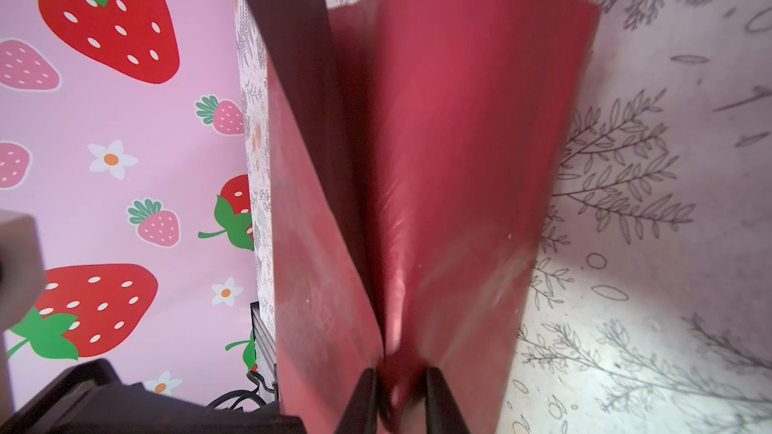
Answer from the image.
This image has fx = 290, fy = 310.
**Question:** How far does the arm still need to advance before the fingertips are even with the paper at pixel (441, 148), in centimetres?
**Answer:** 1.3 centimetres

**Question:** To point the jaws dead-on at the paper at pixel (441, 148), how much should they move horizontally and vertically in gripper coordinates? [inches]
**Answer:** right: 0.4 inches; up: 2.7 inches

